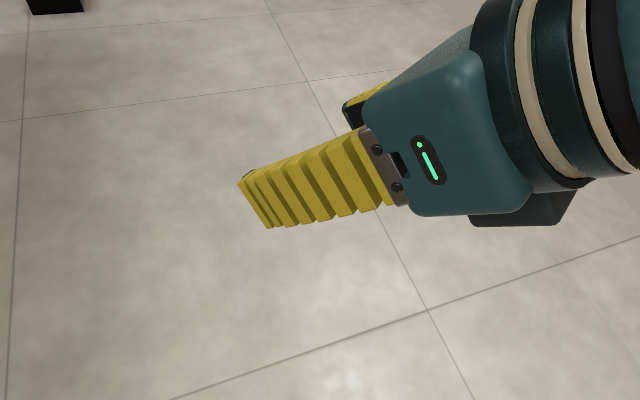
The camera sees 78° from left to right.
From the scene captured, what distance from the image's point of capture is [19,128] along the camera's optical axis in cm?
154.1

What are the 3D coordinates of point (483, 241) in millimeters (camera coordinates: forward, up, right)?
(1500, -157, 618)

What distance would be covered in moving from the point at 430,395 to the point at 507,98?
123.3 cm

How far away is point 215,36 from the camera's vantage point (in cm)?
205.0

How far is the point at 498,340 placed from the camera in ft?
4.194

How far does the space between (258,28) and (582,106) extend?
226.5 cm

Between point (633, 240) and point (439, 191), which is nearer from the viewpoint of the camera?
point (439, 191)

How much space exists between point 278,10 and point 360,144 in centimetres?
238.7

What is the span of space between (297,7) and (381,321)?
1.867 m

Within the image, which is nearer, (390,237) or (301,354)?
(301,354)

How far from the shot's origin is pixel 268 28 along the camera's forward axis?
2.152 metres

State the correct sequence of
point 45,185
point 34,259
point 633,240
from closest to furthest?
point 34,259, point 45,185, point 633,240

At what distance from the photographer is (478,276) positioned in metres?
1.408

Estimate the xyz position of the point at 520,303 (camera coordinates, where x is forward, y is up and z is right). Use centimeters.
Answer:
(136.6, -35.6, 69.0)

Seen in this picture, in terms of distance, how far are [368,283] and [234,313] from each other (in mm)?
448

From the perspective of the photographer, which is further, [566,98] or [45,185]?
[45,185]

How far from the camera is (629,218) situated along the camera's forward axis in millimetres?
1662

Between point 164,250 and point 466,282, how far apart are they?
1.038 metres

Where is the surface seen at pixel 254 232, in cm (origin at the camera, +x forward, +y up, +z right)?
(140.0, -11.5, -23.1)

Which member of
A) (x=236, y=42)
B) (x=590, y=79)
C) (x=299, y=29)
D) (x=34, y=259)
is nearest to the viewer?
(x=590, y=79)

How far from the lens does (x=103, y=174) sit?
1.465 metres

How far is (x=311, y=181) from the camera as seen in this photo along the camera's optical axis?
0.173m

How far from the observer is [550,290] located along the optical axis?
1411 millimetres
